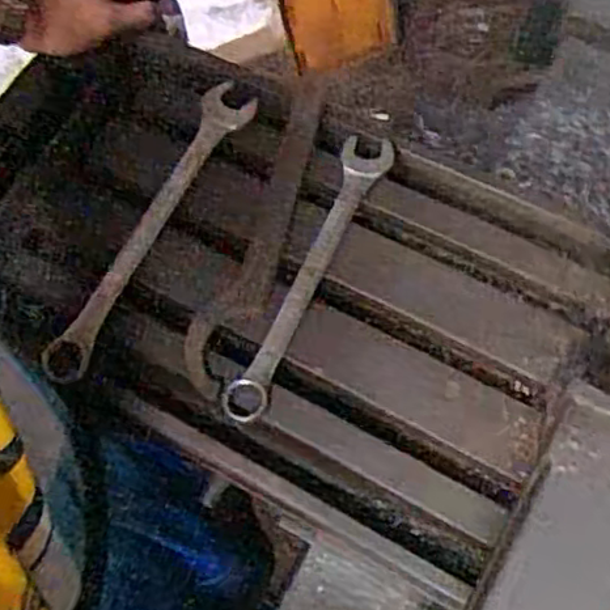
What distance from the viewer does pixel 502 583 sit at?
0.379 m

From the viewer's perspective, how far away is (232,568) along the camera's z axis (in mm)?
636

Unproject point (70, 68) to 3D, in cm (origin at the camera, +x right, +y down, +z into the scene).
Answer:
(-18.3, -18.5, 65.5)

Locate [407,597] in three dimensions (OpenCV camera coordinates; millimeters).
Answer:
(76, 217, 619)

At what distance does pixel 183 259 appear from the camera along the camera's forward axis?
1.883 ft

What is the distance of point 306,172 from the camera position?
0.599m

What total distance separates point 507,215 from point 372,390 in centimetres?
15.5

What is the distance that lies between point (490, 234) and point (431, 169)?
64 millimetres

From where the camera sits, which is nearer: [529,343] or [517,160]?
[529,343]

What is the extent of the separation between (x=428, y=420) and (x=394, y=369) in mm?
40

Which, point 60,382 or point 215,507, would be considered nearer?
point 60,382

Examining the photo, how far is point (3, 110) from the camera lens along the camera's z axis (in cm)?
65.5

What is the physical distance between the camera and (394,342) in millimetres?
544

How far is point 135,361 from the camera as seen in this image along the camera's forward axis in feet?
1.777

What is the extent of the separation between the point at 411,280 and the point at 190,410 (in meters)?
0.169

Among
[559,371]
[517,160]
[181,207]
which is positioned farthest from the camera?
[517,160]

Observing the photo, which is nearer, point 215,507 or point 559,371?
point 559,371

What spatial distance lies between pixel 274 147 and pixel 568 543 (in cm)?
34.9

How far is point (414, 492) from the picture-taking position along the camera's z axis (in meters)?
0.500

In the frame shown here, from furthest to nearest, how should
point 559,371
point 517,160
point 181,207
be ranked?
point 517,160, point 181,207, point 559,371

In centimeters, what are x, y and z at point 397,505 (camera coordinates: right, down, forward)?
(5.6, 12.3, 51.0)

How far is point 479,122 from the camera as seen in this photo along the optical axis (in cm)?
81.2

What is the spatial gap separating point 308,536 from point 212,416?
17.3 cm
